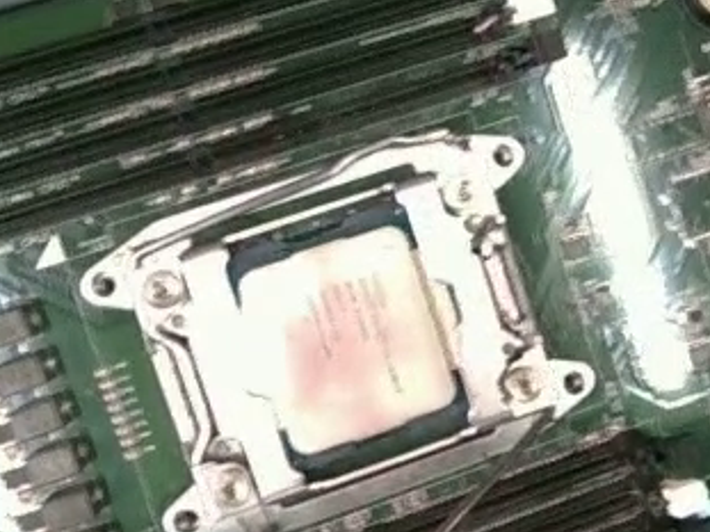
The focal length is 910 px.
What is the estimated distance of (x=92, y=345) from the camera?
0.204m

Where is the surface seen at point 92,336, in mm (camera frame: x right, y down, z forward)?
(-57, 15, 204)

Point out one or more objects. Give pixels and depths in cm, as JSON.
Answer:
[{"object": "cpu cover", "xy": [188, 293], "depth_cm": 20.1}]

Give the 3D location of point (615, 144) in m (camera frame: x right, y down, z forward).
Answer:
(0.062, -0.029, 0.211)

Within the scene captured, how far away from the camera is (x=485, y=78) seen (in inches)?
8.04

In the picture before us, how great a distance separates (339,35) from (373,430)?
88 mm

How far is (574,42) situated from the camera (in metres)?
0.210

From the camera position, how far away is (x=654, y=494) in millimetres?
201

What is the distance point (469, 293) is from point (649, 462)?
0.056m

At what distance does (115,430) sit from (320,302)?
0.177 ft

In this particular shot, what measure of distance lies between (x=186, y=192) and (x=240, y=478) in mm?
64

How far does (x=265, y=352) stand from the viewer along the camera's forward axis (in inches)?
7.85

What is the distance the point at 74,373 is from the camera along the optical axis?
0.204m

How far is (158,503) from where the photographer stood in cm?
20.6

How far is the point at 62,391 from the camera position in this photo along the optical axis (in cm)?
20.4
